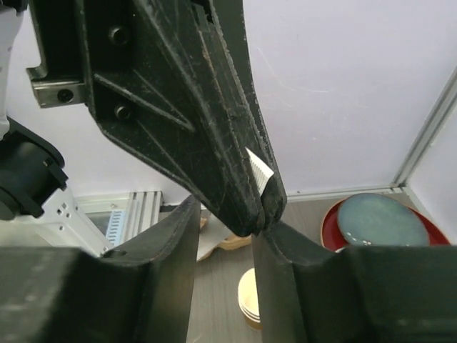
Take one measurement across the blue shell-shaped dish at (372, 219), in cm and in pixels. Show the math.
Physical span ≈ 20.6 cm
Opposite edges: (337, 218), (420, 220)
Apparent span = √((420 - 337)² + (220 - 218)²) = 83 px
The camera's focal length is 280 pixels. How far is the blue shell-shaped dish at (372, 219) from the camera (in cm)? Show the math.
Distance = focal length × physical span / apparent span = 280 × 20.6 / 83 = 69.5 cm
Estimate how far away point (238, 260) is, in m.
0.654
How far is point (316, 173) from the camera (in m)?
0.813
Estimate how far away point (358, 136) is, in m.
0.731
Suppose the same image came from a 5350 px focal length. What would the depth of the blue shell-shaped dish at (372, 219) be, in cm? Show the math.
Distance = focal length × physical span / apparent span = 5350 × 20.6 / 83 = 1327.8 cm
